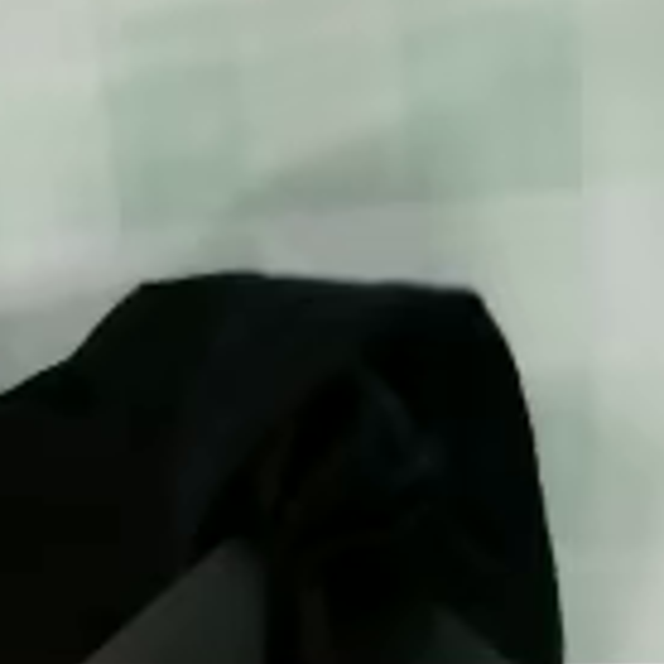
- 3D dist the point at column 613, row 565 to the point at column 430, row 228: 3.5 inches
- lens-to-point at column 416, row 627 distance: 5.6 inches
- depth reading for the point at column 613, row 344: 9.9 inches
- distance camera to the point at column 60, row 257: 11.8 inches
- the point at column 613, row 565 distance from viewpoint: 10.3 inches
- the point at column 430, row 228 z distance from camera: 10.3 inches
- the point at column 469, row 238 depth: 10.2 inches
